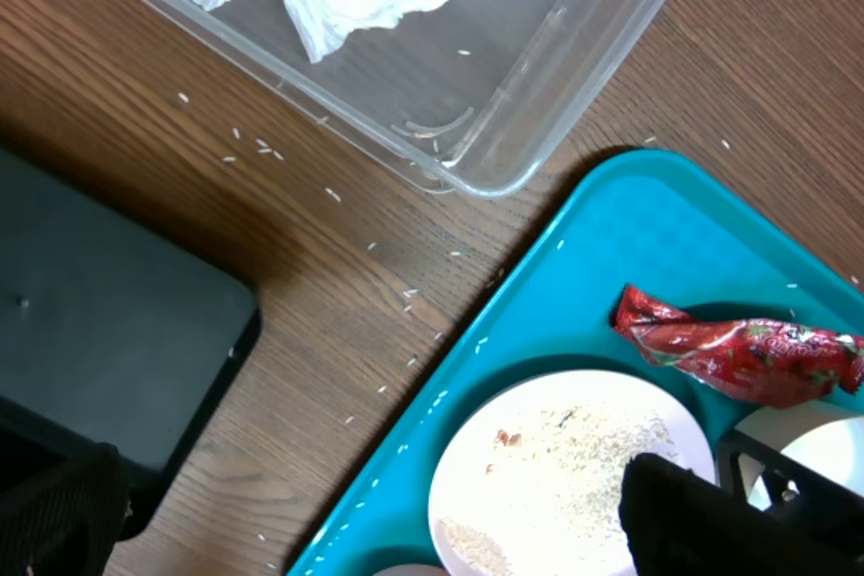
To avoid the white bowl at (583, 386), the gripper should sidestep left.
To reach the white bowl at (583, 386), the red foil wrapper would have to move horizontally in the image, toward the left.
